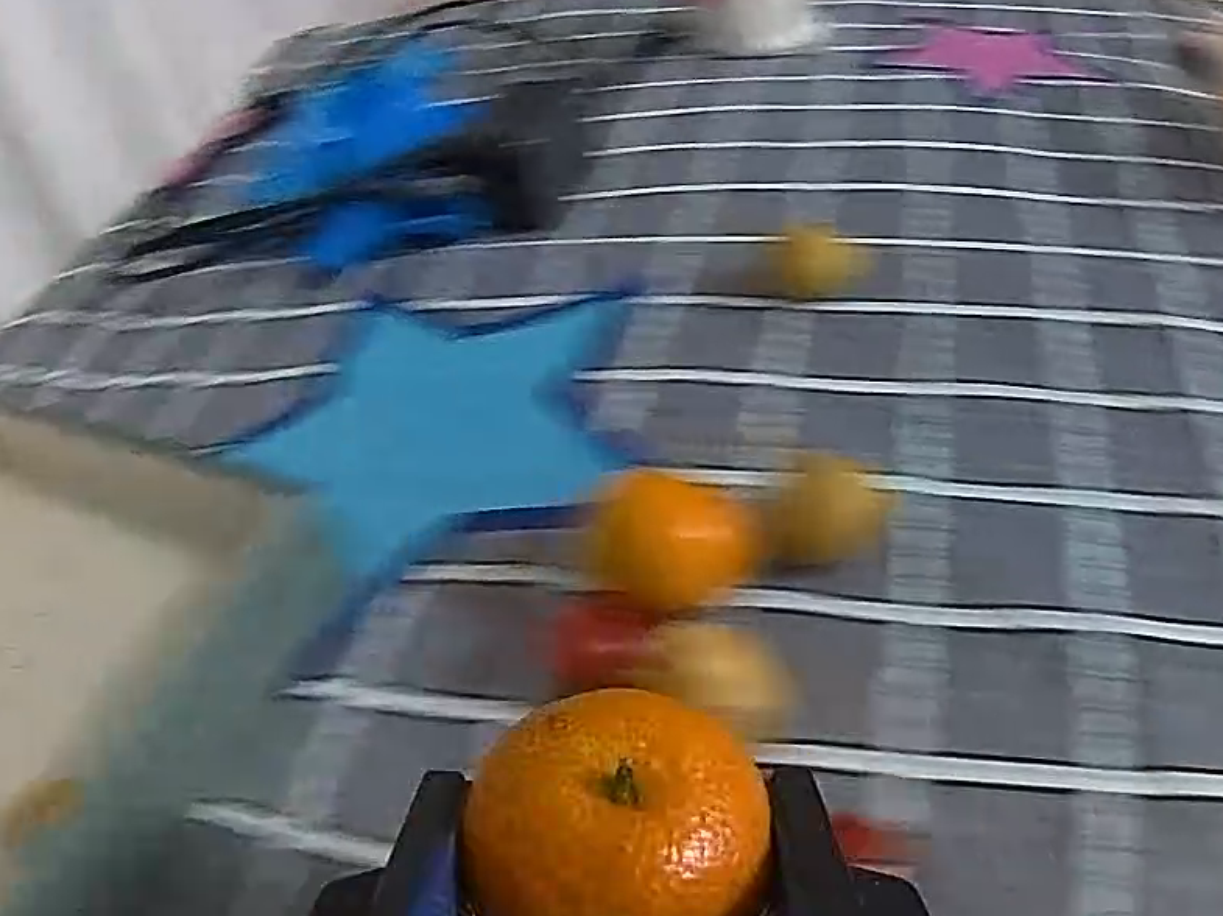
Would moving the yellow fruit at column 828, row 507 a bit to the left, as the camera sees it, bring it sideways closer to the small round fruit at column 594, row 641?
Yes

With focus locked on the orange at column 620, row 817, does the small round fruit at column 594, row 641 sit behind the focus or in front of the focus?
Behind the focus

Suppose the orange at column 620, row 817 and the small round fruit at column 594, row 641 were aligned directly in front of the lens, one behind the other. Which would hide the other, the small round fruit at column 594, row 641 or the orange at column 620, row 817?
The orange

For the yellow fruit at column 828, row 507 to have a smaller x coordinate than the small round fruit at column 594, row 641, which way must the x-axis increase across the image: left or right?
Left

